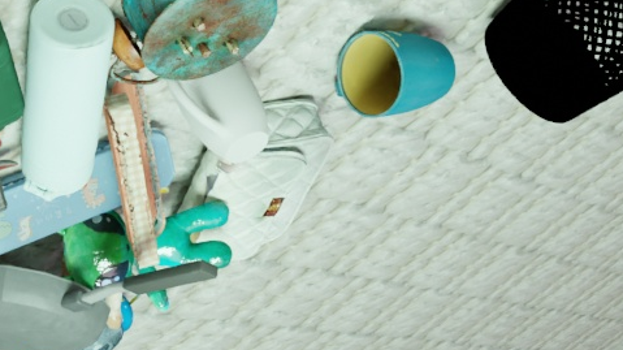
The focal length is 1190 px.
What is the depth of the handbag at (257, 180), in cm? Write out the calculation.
Endpoints: (316, 101), (232, 261)
Actual span ≈ 18.7 cm
Apparent span = sqrt((316 - 232)^2 + (261 - 101)^2) = 181 px
Distance = focal length * actual span / apparent span = 1190 * 18.7 / 181 = 122.9 cm
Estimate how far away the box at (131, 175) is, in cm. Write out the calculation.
Endpoints: (119, 79), (151, 266)
Actual span ≈ 17.0 cm
Apparent span = sqrt((151 - 119)^2 + (266 - 79)^2) = 190 px
Distance = focal length * actual span / apparent span = 1190 * 17.0 / 190 = 106.5 cm
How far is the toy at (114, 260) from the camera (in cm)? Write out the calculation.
Endpoints: (67, 271), (231, 250)
Actual span ≈ 16.2 cm
Apparent span = sqrt((231 - 67)^2 + (271 - 250)^2) = 165 px
Distance = focal length * actual span / apparent span = 1190 * 16.2 / 165 = 116.8 cm
